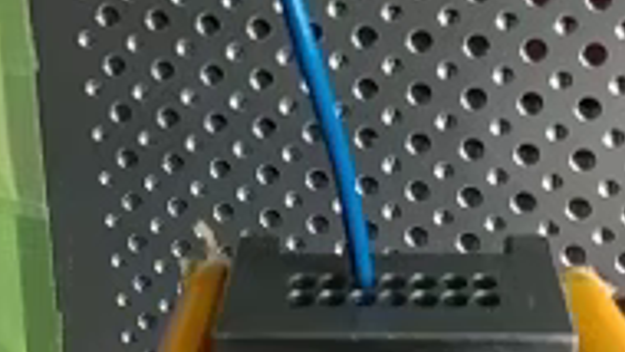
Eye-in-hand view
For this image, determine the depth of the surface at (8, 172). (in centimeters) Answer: 42.9
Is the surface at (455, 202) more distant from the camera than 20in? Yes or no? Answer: no
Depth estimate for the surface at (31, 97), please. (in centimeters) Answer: 40.7
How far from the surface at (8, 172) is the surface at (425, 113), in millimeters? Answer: 184
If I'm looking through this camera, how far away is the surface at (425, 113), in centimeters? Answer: 35.9
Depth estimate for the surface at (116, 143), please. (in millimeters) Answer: 405
